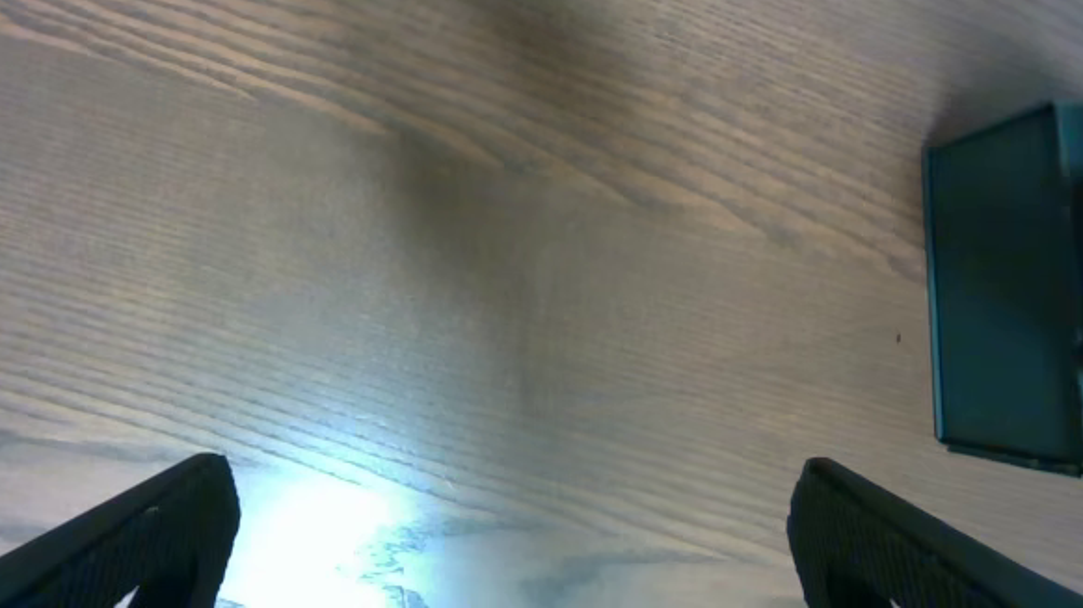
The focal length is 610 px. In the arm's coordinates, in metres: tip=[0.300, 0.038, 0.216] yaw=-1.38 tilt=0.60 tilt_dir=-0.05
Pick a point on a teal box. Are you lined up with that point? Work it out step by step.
Teal box: pixel (1011, 179)
Spot straight below the gripper: (436, 393)
Offset right in the image ≈ 0.292 m
Offset up in the image ≈ 0.114 m
Image right, in the arm's axes = (cos(yaw), sin(yaw)) = (cos(-1.38), sin(-1.38)) = (0.190, -0.982)
Image up, in the arm's axes = (-sin(yaw), cos(yaw)) = (0.982, 0.190)
Move = offset right × image right + offset up × image up = 0.292 × (0.190, -0.982) + 0.114 × (0.982, 0.190) = (0.167, -0.265) m
Goal = tip + move = (0.300, 0.038) + (0.167, -0.265) = (0.467, -0.227) m
Distance to move = √(0.167² + (-0.265)²) = 0.313 m
Lined up (within 0.02 m)? 0.313 ≥ 0.02, so no
